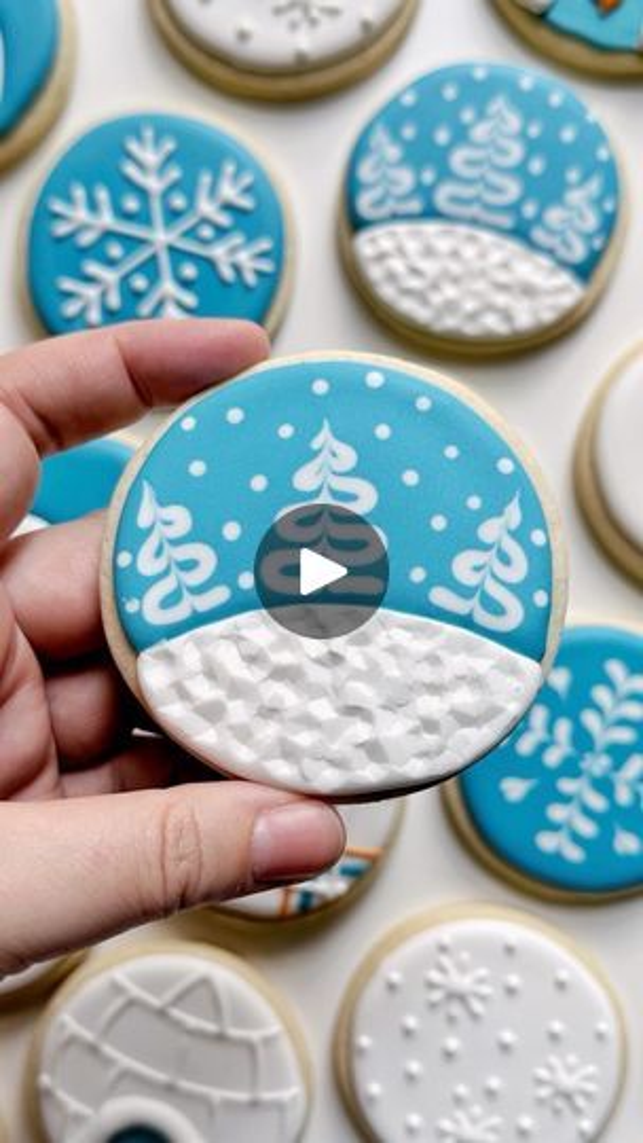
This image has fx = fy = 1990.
With the cookie with blue top and white bottom seen at <421, 621> as zero, what's the depth of the white iced cookie seen at <479, 1036>? Round it. Answer: Roughly 11 cm farther from the camera.
With the surface at <540, 515> as zero, what's the depth of the surface at <561, 845>? Round it. Answer: Roughly 10 cm farther from the camera.
If I'm looking through this camera, how far away is the surface at <495, 959>? Round it. Answer: 47 cm from the camera.
depth from camera for the surface at <512, 15>
Round it. Answer: Roughly 48 cm from the viewpoint.
Distance between the cookie with blue top and white bottom seen at <421, 621> and the white iced cookie seen at <479, 1036> please
Round it. Answer: Around 15 cm.
